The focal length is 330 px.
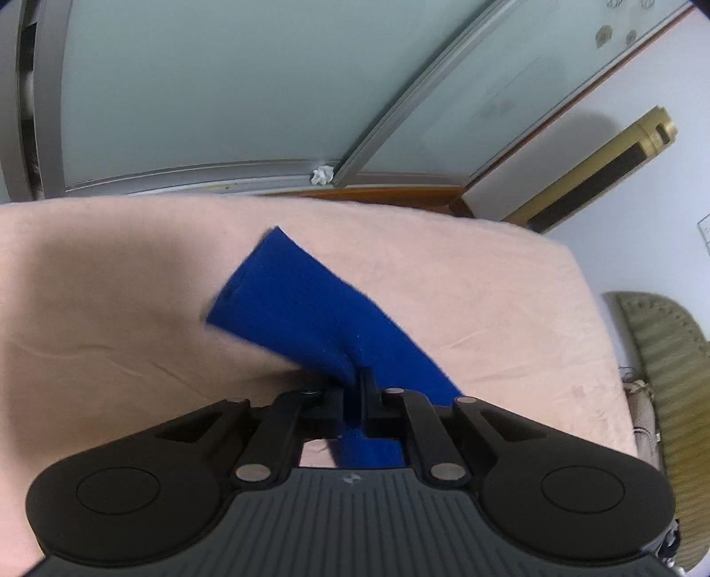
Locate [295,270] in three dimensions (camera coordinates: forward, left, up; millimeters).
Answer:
(154, 26, 11)

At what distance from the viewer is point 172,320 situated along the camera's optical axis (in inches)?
4.72

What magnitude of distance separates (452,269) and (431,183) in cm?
109.3

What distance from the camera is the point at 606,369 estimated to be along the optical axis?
0.439 meters

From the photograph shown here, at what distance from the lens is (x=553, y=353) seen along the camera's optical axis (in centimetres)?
31.1

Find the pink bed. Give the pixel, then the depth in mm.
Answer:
[488,289], 276 mm

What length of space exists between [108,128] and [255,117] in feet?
0.907

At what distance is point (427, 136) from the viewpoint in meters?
0.872

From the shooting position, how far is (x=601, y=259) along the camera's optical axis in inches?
41.05

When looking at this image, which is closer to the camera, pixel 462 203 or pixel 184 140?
pixel 184 140

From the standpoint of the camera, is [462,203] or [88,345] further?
[462,203]

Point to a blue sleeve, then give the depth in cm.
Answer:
(284, 302), 14.4 cm

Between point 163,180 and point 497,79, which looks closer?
point 163,180

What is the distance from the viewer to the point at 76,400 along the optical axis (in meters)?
0.085

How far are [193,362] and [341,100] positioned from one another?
25.40 inches

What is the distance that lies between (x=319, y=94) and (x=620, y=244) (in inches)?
47.43

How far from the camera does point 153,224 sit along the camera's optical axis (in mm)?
130

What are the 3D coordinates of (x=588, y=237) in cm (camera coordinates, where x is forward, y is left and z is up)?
(106.3, -95.2, 22.9)

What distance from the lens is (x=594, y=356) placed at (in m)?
0.416
